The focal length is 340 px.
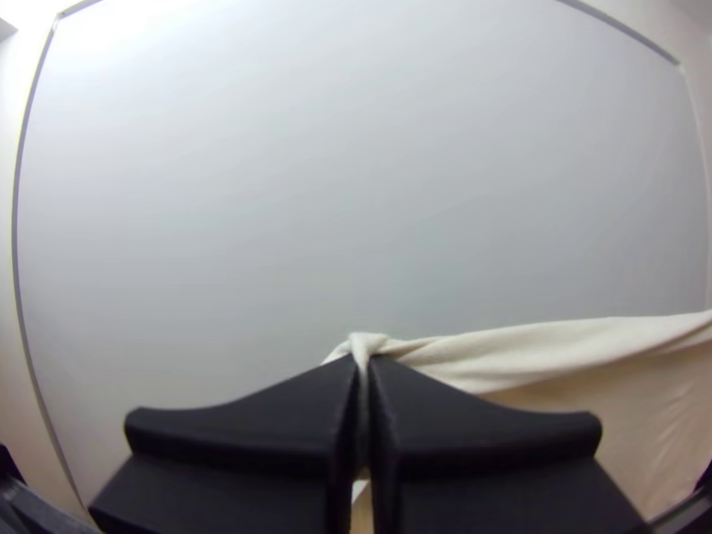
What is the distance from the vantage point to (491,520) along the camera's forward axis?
31 mm

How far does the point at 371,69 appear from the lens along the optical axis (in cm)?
30.9

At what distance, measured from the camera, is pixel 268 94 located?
1.070 feet

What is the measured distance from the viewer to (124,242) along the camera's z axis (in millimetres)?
368

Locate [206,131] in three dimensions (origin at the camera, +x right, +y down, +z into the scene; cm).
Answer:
(-17.0, -15.5, 33.9)

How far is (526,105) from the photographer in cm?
28.9

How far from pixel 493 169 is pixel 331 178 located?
0.518 ft

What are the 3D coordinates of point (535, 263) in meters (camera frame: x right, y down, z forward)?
(0.175, -0.004, 0.300)

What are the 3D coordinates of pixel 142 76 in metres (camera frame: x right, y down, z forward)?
(-0.291, -0.261, 0.344)

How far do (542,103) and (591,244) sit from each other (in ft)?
0.509

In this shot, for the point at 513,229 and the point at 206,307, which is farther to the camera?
the point at 206,307

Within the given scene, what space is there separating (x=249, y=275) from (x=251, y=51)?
0.258 metres

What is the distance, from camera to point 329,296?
33.4cm

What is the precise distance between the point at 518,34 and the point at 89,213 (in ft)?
1.959

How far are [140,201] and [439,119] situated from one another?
0.359m

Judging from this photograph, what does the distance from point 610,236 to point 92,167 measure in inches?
26.08

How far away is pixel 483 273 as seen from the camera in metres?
0.309

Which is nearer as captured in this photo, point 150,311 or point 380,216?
point 380,216

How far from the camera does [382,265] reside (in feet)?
1.062

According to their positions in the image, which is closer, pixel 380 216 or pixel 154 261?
pixel 380 216

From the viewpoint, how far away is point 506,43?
28.5 centimetres
